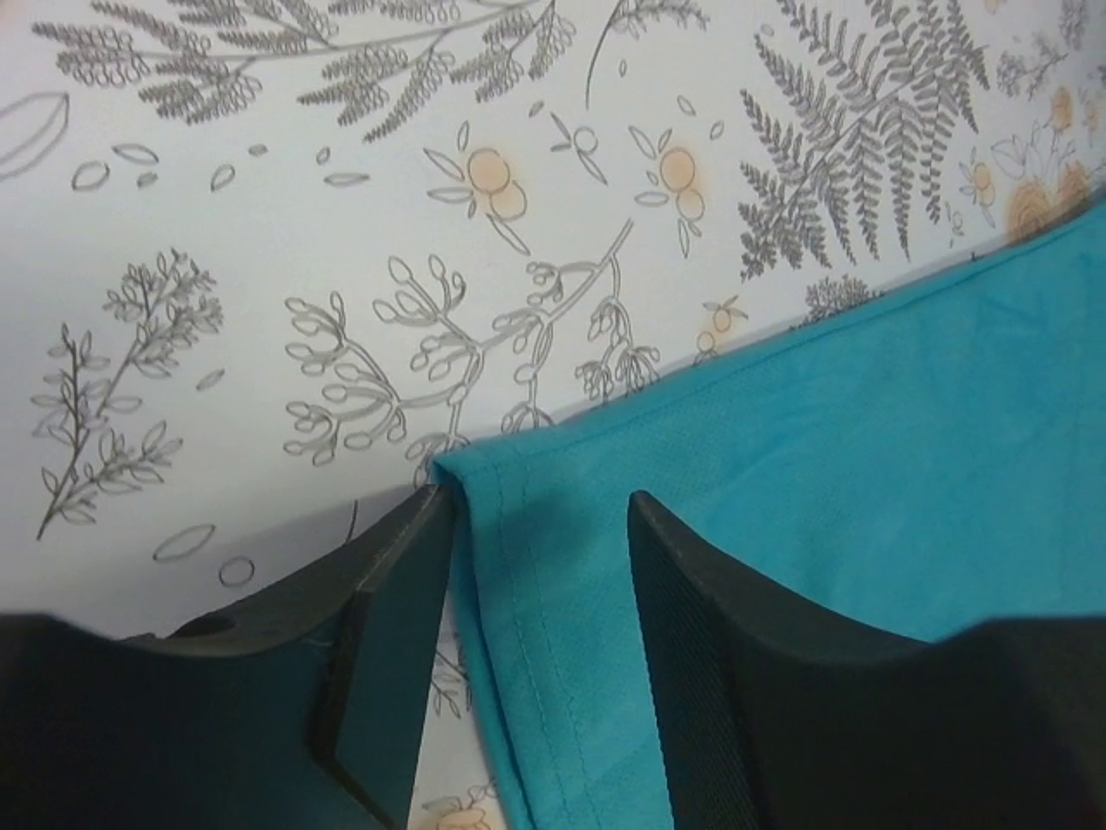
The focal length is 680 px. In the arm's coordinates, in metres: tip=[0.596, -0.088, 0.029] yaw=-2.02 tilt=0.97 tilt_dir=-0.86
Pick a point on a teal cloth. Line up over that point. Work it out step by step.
Teal cloth: at (896, 457)
Where the gripper would land: (514, 498)
Error right in the image ≈ 0.148 m
Error up in the image ≈ 0.005 m
Image right, in the arm's axes = (cos(yaw), sin(yaw)) = (cos(-2.02), sin(-2.02)) = (-0.434, -0.901)
Image up, in the arm's axes = (-sin(yaw), cos(yaw)) = (0.901, -0.434)
Move = error right * image right + error up * image up = 0.148 * (-0.434, -0.901) + 0.005 * (0.901, -0.434) = (-0.060, -0.136) m
Target = tip + move = (0.596, -0.088) + (-0.060, -0.136) = (0.536, -0.224) m
Length of the move = sqrt((-0.060)^2 + (-0.136)^2) = 0.149 m
Already lined up (within 0.02 m)? 0.149 >= 0.02, so no
